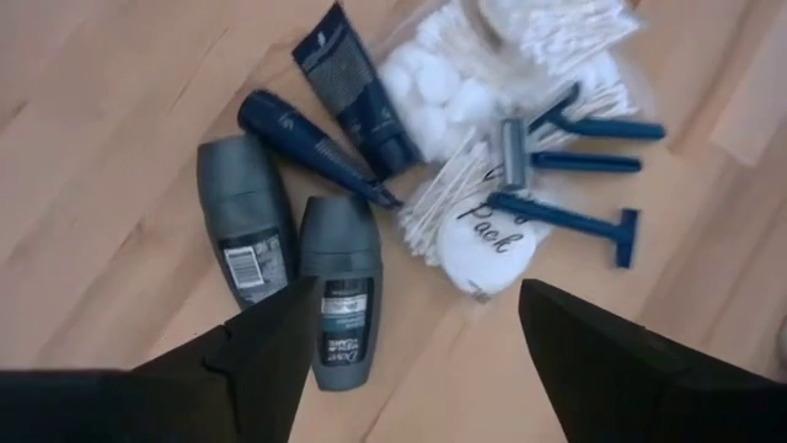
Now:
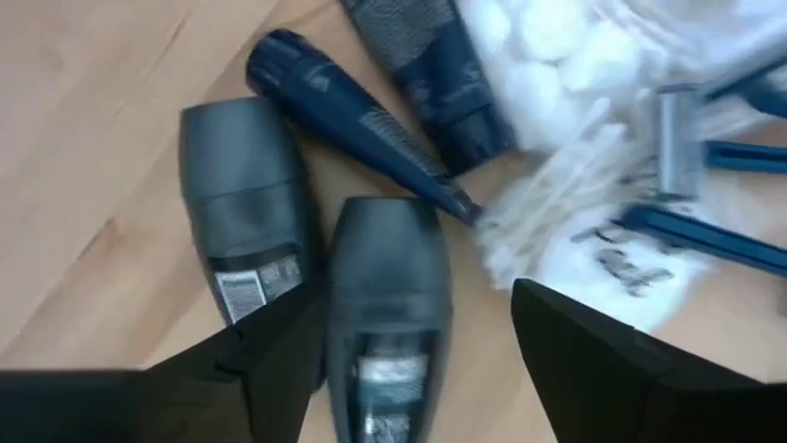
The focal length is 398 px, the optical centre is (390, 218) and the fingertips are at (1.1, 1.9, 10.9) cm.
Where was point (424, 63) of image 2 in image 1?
[356, 108]
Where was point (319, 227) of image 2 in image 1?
[291, 214]
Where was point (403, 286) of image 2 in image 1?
[349, 249]
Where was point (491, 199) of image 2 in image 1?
[407, 197]
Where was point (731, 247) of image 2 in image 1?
[554, 217]
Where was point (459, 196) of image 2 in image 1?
[384, 193]
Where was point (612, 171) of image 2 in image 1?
[483, 172]
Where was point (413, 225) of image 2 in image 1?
[353, 211]
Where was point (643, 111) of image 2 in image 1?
[497, 134]
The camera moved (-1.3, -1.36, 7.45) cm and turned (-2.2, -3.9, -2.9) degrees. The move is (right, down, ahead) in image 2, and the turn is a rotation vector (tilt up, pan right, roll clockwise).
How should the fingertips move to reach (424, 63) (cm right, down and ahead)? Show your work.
Same point in image 1: (356, 108)
Lens distortion: small
With the camera's turn undone = (356, 108) rotated by (2.2, 3.9, 2.9) degrees = (389, 91)
Shift in x = 389 − 424 = -35 px
Pixels from centre = 389 − 390 = -1 px
Depth = (focal length × move right − pixels from centre × move ahead) / shift = (398 × (-1.3) − (-1) × 7.45) / (-35) = (-517.4 − (-7.45)) / (-35) = -509.95 / (-35) = 14.6 cm
Right of the camera = (x − centre x) × depth / focal length = (424 − 390) × 14.6 / 398 = 1.2 cm
Down from the camera = (y − centre y) × depth / focal length = (63 − 218) × 14.6 / 398 = -5.7 cm
Offset = (right, down, depth) − fingertips = (1.2, -5.7, 14.6) − (1.1, 1.9, 10.9) = (0.1, -7.6, 3.7) cm
If I closed now, would that point be between the fingertips? no
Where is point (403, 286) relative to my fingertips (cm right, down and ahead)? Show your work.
Same point in image 1: (349, 249)
Lens distortion: small
With the camera's turn undone = (349, 249) rotated by (2.2, 3.9, 2.9) degrees = (375, 232)
Shift in y = 232 − 286 = -54 px
Pixels from centre = 232 − 218 = 14 px
Depth = (focal length × move down − pixels from centre × move ahead) / shift = (398 × (-1.36) − 14 × 7.45) / (-54) = (-541.28 − 104.3) / (-54) = -645.58 / (-54) = 12.0 cm
Right of the camera = (x − centre x) × depth / focal length = (403 − 390) × 12.0 / 398 = 0.4 cm
Down from the camera = (y − centre y) × depth / focal length = (286 − 218) × 12.0 / 398 = 2.1 cm
Offset = (right, down, depth) − fingertips = (0.4, 2.1, 12.0) − (1.1, 1.9, 10.9) = (-0.7, 0.2, 1.1) cm
If I closed now, would that point be between the fingertips? maybe
